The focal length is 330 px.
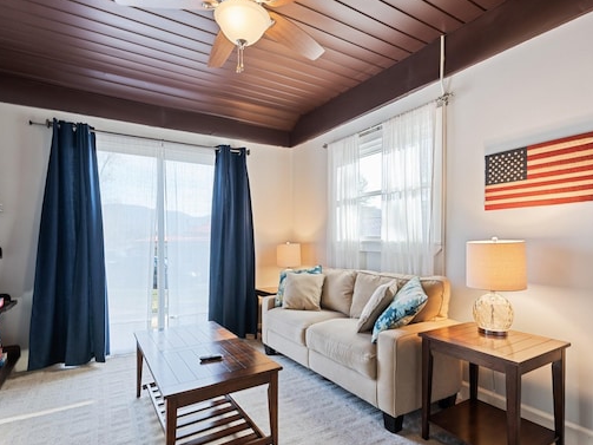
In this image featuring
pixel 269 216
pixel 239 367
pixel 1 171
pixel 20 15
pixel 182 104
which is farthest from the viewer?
pixel 269 216

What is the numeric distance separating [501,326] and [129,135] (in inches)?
145

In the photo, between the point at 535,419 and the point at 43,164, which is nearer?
the point at 535,419

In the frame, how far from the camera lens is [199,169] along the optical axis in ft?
12.8

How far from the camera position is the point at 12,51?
257cm

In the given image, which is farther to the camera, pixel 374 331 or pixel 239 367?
pixel 374 331

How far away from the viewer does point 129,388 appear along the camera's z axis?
8.32 feet

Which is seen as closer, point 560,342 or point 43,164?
point 560,342

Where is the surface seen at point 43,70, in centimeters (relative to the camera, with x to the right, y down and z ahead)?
(-224, -134, 286)

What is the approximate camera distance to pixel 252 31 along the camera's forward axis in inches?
67.9

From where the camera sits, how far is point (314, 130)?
4.12 metres

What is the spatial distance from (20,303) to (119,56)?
7.90ft

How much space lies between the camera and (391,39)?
8.78ft

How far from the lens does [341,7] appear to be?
227 cm

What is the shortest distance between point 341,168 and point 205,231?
67.9 inches

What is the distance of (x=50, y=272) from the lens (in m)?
2.88

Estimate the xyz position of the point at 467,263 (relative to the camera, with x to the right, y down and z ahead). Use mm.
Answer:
(1035, 257, 2070)

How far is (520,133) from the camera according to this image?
2311 mm

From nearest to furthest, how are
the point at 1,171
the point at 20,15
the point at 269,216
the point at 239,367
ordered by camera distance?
the point at 239,367 < the point at 20,15 < the point at 1,171 < the point at 269,216

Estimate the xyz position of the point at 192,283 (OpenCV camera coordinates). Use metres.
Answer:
(-1.21, 0.71, 3.73)

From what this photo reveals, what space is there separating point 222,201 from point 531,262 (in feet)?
9.79

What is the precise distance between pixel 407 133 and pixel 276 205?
78.7 inches

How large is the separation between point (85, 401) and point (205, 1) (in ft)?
9.05
